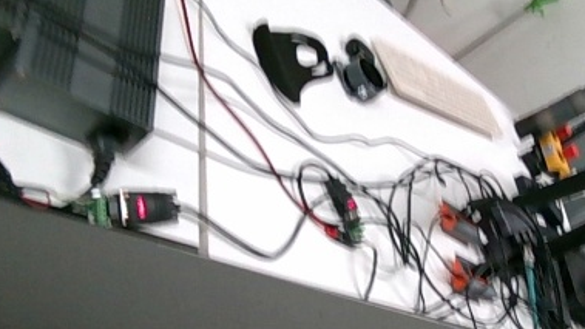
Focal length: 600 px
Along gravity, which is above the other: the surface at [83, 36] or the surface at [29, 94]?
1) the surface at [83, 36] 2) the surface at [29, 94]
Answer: 1
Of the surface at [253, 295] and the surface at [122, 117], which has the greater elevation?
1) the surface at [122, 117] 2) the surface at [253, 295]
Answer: 1
